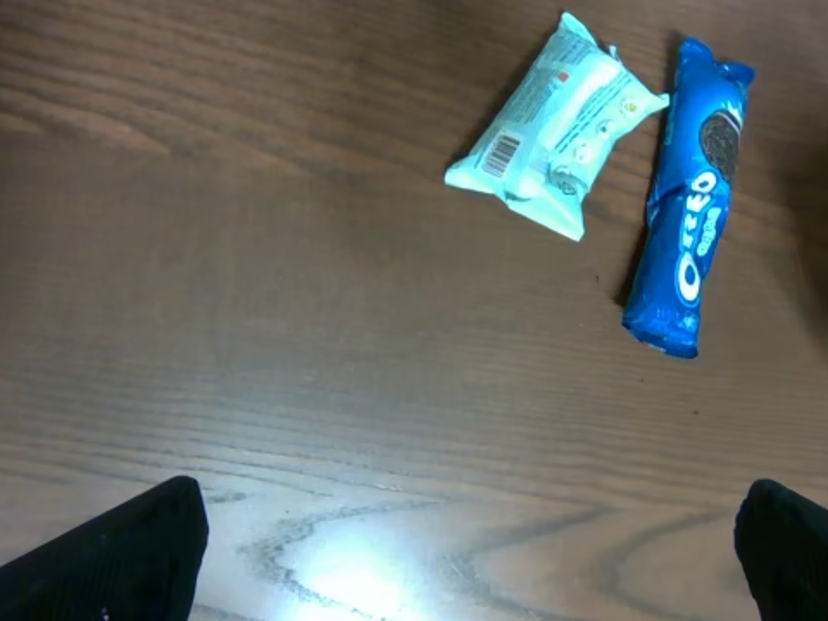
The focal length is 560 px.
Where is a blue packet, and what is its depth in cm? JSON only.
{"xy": [689, 199], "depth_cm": 33.4}
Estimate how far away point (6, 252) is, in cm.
28.6
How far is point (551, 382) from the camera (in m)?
0.347
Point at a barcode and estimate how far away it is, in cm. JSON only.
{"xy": [501, 154], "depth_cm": 31.0}
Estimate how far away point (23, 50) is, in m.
0.289
